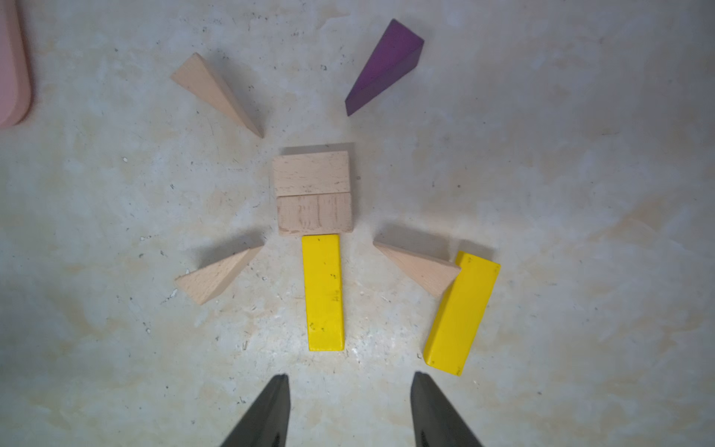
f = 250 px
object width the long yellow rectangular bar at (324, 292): 30 mm
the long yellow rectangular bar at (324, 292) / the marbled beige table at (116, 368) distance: 216 mm
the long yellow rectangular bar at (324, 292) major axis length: 89 mm
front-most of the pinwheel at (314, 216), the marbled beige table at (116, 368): the pinwheel
